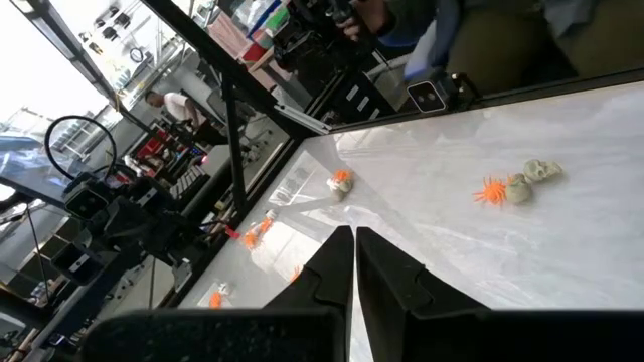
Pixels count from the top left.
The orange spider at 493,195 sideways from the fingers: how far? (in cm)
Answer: Maybe 13.1 cm to the right.
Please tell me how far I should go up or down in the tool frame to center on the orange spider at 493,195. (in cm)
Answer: Shift 4.7 cm down.
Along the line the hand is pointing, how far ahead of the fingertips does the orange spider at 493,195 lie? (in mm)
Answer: About 156 mm, forward only.
